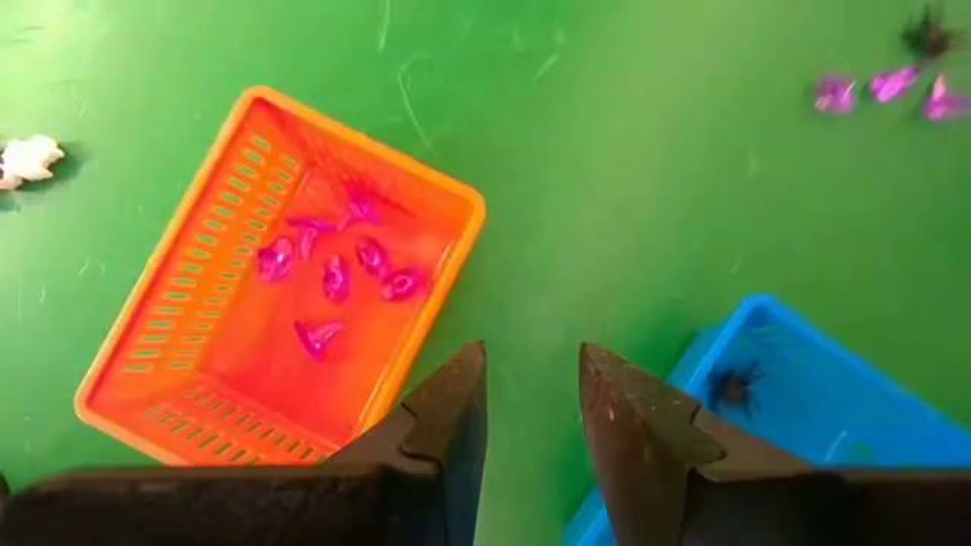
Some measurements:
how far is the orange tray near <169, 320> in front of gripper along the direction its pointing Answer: 3.8 inches
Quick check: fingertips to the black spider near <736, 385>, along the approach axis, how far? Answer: 4.5 inches
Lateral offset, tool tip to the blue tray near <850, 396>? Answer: 5.8 inches to the right
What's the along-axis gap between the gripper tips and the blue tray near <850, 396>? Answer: 3.4 inches
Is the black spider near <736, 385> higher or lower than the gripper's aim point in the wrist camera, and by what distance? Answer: 3.1 inches down
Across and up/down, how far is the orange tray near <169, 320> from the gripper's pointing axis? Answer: 5.9 inches to the left, then 1.4 inches down
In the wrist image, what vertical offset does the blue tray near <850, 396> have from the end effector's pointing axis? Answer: 2.6 inches down
